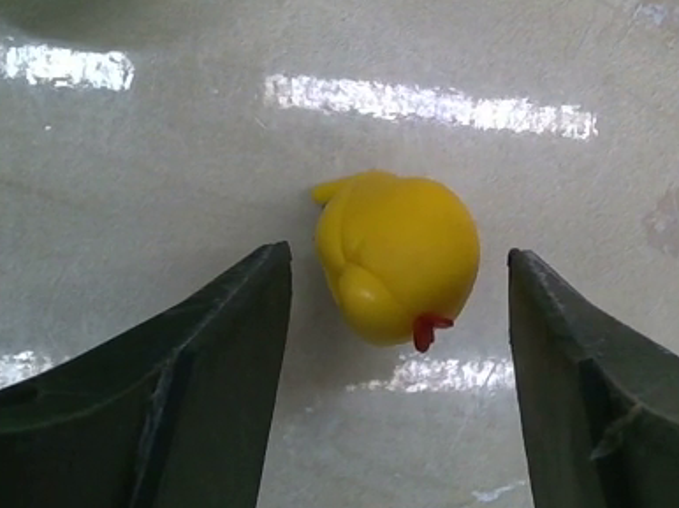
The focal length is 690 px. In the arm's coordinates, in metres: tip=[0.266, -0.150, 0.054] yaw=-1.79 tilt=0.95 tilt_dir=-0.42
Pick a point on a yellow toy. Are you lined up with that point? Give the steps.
Yellow toy: pixel (398, 236)
Spot straight below the gripper: (397, 266)
Gap right in the picture ≈ -0.002 m
Gap up in the picture ≈ 0.007 m
Picture right, in the arm's axes = (cos(yaw), sin(yaw)) = (cos(-1.79), sin(-1.79)) = (-0.217, -0.976)
Picture up, in the arm's axes = (-sin(yaw), cos(yaw)) = (0.976, -0.217)
Move = gap right × picture right + gap up × picture up = -0.002 × (-0.217, -0.976) + 0.007 × (0.976, -0.217) = (0.007, 0.000) m
Target = tip + move = (0.266, -0.150) + (0.007, 0.000) = (0.273, -0.150) m
Distance to move = √(0.007² + 0.000²) = 0.007 m
Lined up (within 0.02 m)? 0.007 < 0.02, so yes
